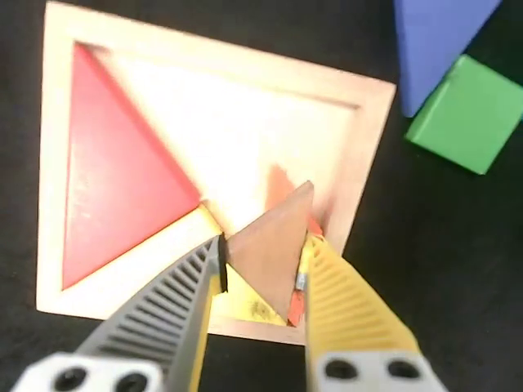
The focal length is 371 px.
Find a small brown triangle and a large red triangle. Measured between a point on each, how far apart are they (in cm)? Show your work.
Small brown triangle: at (278, 229), depth ≈ 12.3 cm
Large red triangle: at (115, 171), depth ≈ 14.0 cm
Difference across the image ≈ 6.3 cm
Depth difference = 14.0 - 12.3 = 1.7 cm
Straight-line distance = √(difference across the image² + depth difference²) = √(6.3² + 1.7²) = 6.5 cm
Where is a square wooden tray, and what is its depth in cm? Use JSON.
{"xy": [213, 57], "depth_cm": 13.1}
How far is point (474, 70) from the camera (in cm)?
13.4
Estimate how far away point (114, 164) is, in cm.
13.9
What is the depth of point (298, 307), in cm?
16.3
